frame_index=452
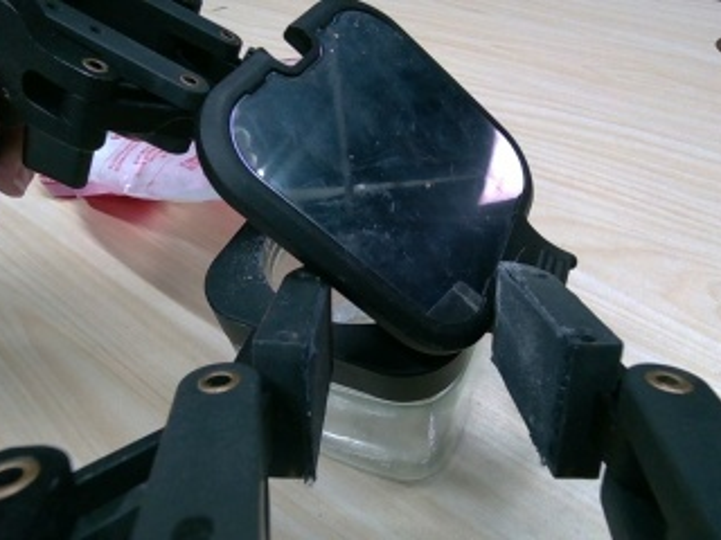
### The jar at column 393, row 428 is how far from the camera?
I'd say 7 in.

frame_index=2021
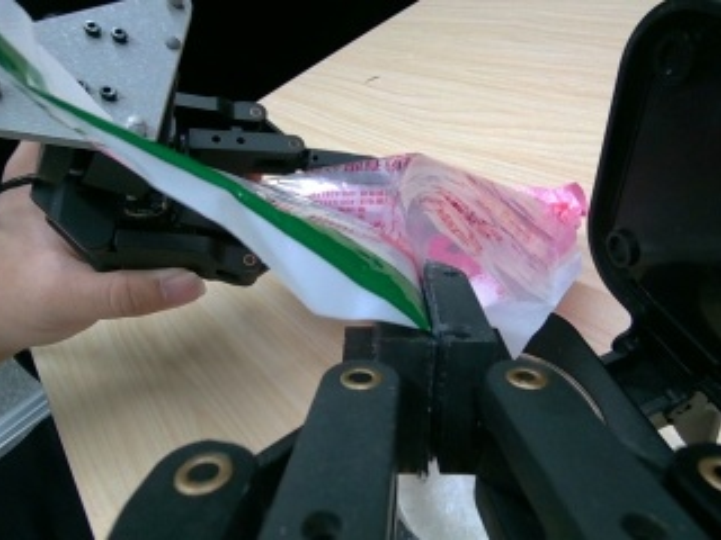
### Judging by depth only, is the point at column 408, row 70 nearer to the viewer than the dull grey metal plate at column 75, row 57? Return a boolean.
false

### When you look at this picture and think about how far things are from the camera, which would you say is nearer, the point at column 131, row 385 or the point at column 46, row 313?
It's the point at column 46, row 313.

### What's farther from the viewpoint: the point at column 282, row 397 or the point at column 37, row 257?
I think the point at column 282, row 397.

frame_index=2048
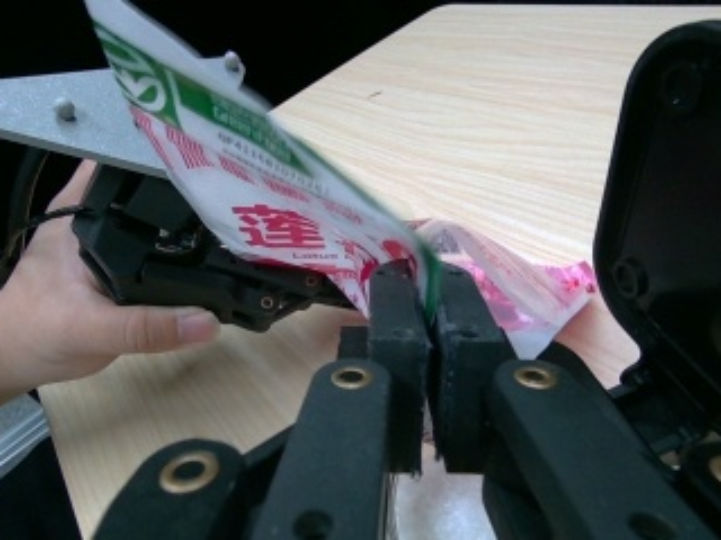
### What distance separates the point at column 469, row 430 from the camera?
It's 3 in away.

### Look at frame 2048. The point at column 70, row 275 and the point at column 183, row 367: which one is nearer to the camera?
The nearer one is the point at column 70, row 275.

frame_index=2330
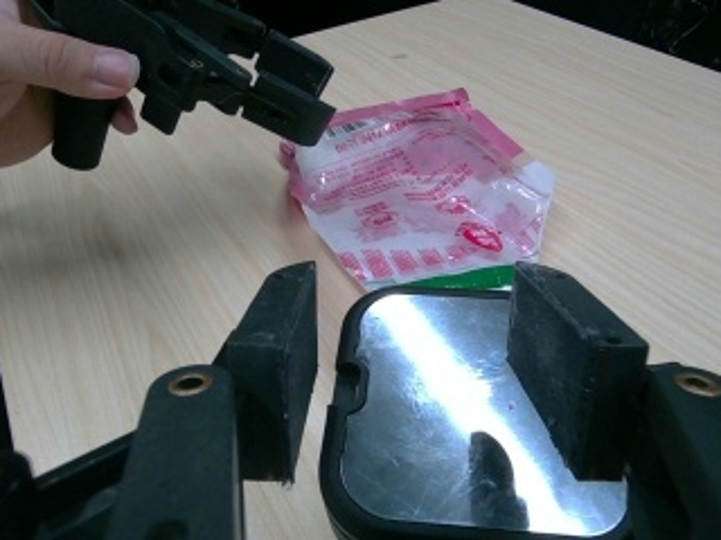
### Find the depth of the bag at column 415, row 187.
That's 11 in.

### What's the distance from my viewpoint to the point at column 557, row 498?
The point at column 557, row 498 sits about 4 in away.

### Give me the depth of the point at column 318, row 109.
It's 9 in away.

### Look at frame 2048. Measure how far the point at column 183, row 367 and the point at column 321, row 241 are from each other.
Roughly 8 in.

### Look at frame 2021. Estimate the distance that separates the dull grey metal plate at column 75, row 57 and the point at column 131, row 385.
~8 in

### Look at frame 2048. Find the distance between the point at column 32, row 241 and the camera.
Its depth is about 8 in.

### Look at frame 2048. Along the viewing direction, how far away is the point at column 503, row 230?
Estimated at 12 in.

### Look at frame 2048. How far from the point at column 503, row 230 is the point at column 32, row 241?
They're about 10 in apart.

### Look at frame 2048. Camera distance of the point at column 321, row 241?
Maybe 6 in.

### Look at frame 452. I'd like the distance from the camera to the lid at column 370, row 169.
Roughly 5 in from the viewpoint.

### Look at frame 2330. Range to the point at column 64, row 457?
Somewhere near 8 in.

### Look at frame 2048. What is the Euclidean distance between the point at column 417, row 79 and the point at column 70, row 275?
My estimate is 15 in.

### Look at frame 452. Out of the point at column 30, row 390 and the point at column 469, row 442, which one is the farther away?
The point at column 30, row 390 lies farther out.

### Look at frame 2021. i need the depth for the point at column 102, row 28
That's 6 in.

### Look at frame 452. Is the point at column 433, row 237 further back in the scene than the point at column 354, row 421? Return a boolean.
false

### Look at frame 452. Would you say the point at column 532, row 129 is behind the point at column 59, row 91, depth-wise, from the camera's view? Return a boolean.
true

